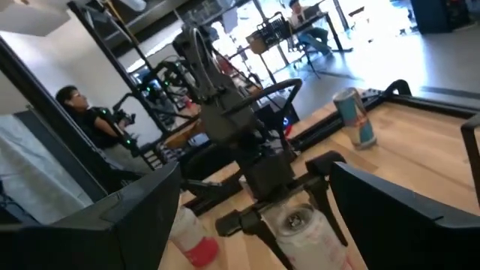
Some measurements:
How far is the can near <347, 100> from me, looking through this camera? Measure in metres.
0.510 metres
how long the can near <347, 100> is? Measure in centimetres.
13.7 centimetres
